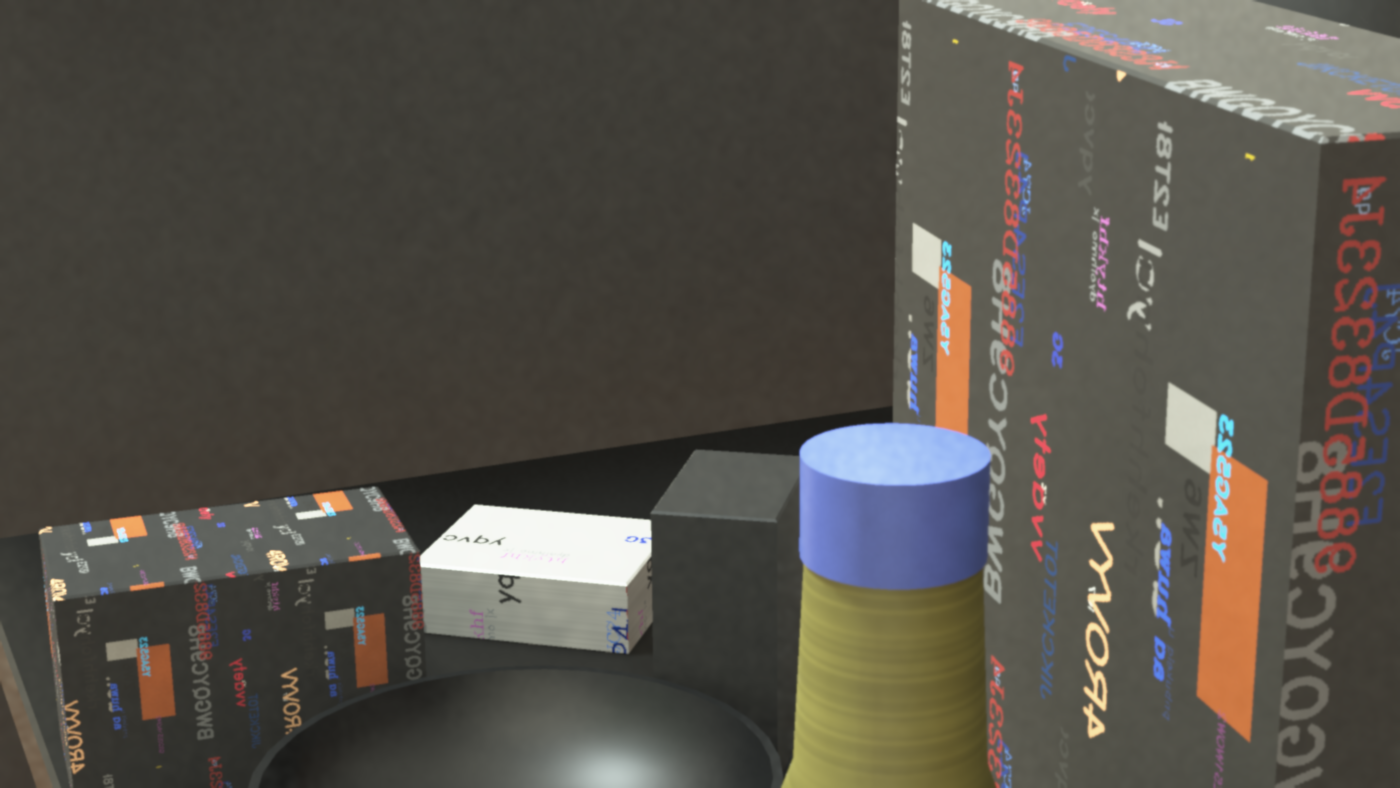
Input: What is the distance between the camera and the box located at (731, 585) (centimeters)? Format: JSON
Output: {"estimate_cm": 72.8}
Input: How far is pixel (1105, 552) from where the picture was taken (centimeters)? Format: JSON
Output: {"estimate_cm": 41.6}
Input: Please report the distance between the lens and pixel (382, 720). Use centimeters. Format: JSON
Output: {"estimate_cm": 72.7}
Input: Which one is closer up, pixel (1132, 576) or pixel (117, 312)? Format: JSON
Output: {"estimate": "pixel (1132, 576)"}
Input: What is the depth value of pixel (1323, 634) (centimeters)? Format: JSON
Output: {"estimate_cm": 35.5}
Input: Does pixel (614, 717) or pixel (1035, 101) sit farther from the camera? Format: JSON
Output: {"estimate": "pixel (614, 717)"}
